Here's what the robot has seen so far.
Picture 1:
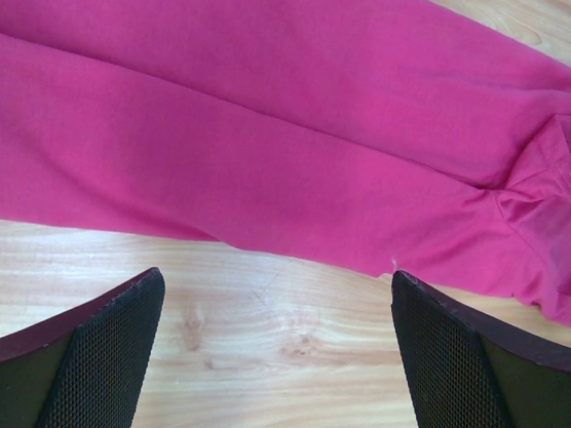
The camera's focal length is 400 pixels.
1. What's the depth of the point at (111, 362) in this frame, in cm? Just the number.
10.0
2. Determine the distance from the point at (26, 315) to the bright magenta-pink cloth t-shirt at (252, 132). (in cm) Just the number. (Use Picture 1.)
18.9
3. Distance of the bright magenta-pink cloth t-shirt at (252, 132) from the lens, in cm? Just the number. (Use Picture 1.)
27.0
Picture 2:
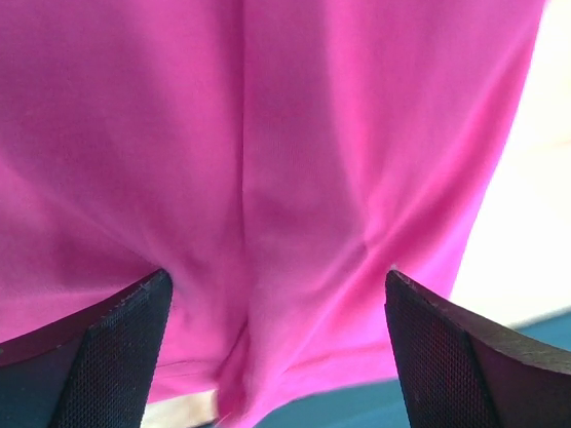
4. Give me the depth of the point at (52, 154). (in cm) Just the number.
11.1
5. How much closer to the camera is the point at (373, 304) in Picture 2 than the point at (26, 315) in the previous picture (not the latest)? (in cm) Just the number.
7.9
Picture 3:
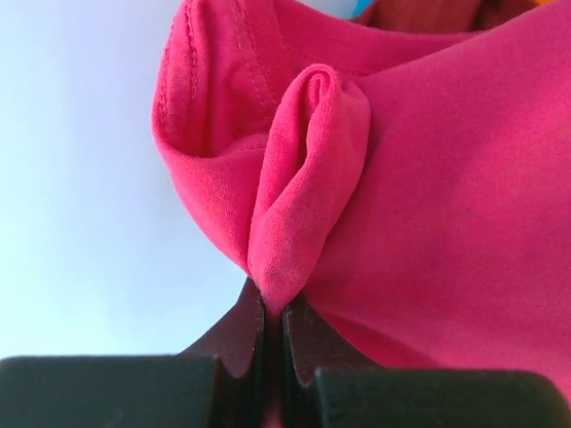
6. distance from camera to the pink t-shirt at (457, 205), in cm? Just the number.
13.6
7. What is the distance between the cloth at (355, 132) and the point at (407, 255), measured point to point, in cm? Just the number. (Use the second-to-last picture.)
6.2
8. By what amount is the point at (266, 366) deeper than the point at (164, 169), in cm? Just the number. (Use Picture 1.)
5.8
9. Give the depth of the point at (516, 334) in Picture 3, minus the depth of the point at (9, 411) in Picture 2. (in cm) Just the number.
6.9
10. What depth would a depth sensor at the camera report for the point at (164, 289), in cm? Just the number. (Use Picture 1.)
15.0
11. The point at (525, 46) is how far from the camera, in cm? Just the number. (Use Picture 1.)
32.9
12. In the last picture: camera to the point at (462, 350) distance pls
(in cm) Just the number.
13.1
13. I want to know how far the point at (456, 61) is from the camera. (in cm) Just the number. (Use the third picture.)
13.9
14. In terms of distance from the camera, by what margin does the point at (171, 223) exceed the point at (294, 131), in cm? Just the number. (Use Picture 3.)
21.4
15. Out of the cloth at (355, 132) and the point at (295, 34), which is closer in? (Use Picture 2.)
point at (295, 34)
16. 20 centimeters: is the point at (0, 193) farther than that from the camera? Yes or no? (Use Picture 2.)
No
